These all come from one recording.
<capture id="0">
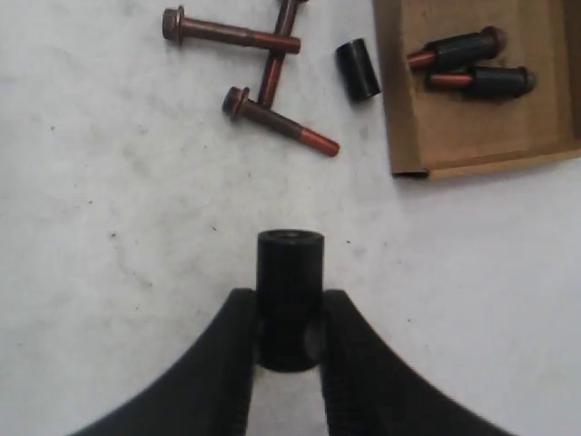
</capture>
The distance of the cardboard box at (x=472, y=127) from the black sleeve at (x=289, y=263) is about 23.2 cm.
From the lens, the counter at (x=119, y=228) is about 24.4 cm away.
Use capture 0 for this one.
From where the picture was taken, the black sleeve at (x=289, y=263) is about 10.9 cm away.
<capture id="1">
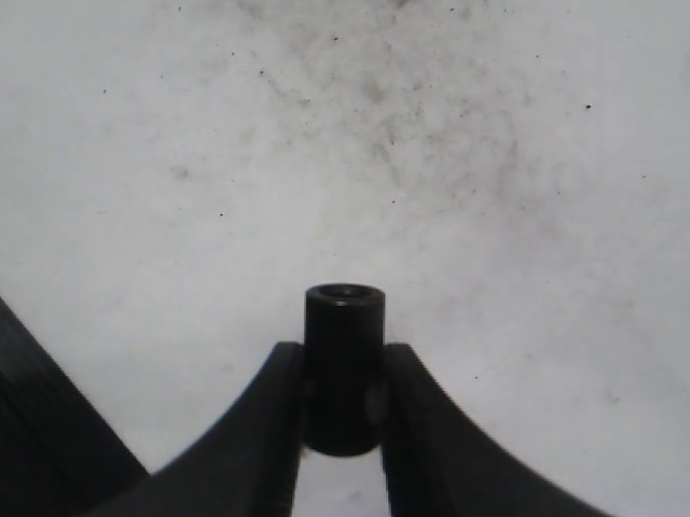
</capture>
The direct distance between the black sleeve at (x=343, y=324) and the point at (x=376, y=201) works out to 24.0 cm.
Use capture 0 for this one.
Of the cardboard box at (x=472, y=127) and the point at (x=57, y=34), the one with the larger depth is the cardboard box at (x=472, y=127).
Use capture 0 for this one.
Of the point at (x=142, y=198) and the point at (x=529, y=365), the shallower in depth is the point at (x=142, y=198).
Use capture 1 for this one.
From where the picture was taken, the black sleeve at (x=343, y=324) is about 10.6 cm away.
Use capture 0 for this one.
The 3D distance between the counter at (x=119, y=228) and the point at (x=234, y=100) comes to 9.4 cm.
